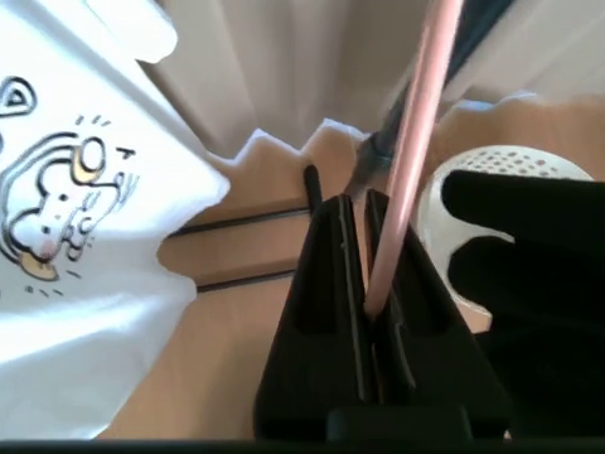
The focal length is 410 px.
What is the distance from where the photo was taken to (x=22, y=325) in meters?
0.337

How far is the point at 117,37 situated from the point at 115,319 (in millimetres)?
311

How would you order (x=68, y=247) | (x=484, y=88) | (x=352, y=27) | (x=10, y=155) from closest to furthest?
(x=10, y=155)
(x=68, y=247)
(x=352, y=27)
(x=484, y=88)

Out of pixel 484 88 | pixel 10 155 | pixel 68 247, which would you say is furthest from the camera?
pixel 484 88

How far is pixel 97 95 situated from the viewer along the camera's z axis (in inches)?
14.65

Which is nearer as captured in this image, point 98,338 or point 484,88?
point 98,338

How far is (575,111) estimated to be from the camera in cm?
117.7

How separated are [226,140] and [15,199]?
0.669 m

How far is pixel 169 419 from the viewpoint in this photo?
3.425 feet

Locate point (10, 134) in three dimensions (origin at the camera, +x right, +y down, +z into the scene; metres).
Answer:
(-0.213, -0.068, 0.310)

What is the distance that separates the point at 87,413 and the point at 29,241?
17.5cm

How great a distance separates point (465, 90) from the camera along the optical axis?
3.213 ft

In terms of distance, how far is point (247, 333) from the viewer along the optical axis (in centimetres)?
109.4

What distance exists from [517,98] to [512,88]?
23.0 cm

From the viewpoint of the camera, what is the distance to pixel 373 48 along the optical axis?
2.451 ft

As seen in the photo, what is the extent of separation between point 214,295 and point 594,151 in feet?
3.864

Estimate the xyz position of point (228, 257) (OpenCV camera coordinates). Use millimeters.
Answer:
(-196, 83, 1122)

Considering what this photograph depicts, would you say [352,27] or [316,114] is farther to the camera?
[316,114]

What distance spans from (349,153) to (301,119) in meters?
0.203

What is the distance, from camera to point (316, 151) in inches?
46.69

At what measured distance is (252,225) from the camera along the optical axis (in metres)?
1.140

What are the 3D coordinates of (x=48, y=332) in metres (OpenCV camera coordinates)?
(-0.226, 0.094, 0.376)

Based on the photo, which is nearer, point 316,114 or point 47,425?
point 47,425
